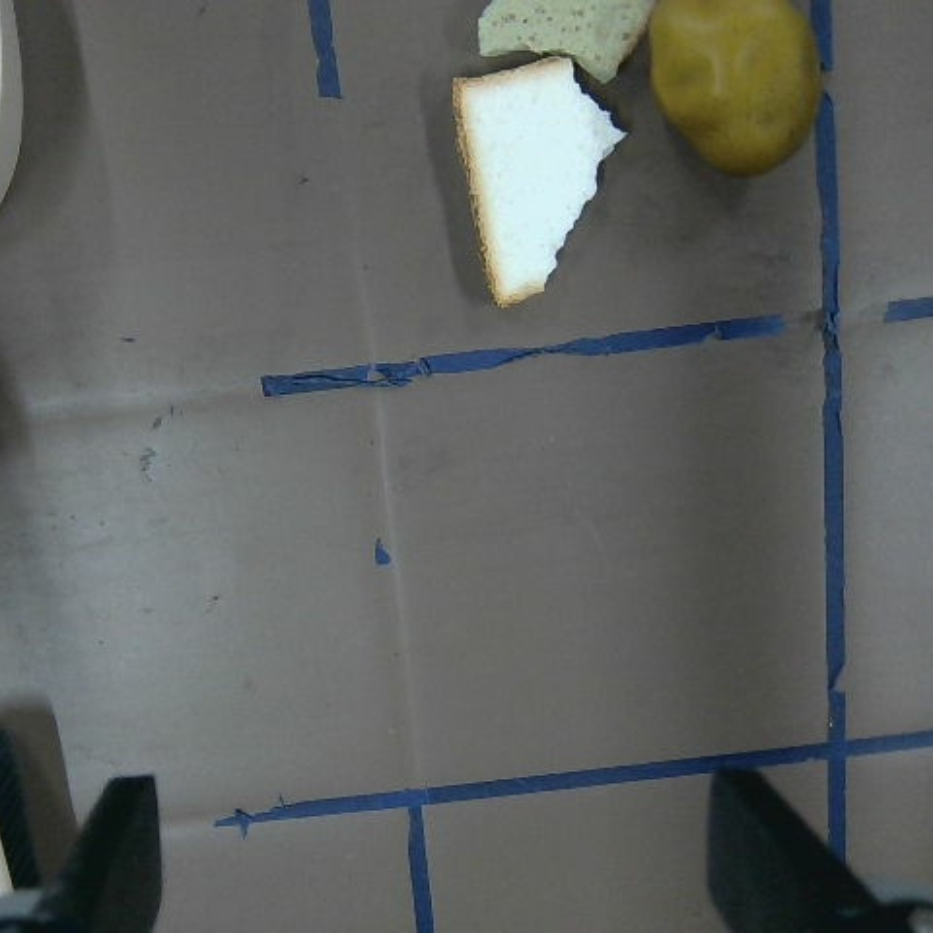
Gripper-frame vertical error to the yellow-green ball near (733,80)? Move 7.8 inches up.
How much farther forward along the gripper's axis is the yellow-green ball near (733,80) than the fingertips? Approximately 9.7 inches.
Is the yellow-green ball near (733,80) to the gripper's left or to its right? My answer: right.
